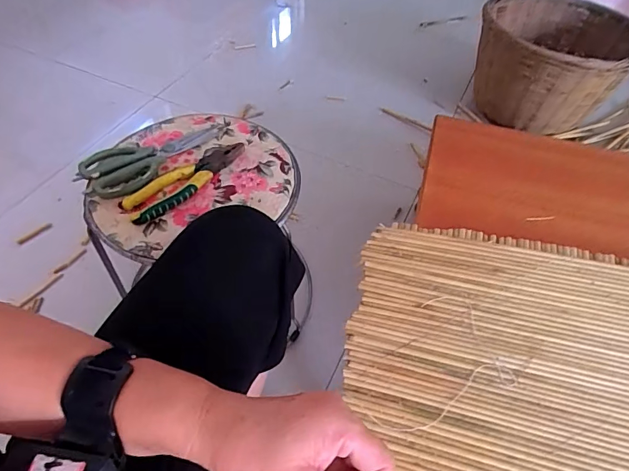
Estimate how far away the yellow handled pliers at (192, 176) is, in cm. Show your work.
Edge pixels: (131, 220), (244, 146)
Real size across the line of sight ≈ 18.8 cm
Size in the image = sqrt((244 - 131)^2 + (220 - 146)^2) = 135 px
Focal length ≈ 420 px
Distance from the camera = focal length * real size / size in the image = 420 * 18.8 / 135 = 58.5 cm
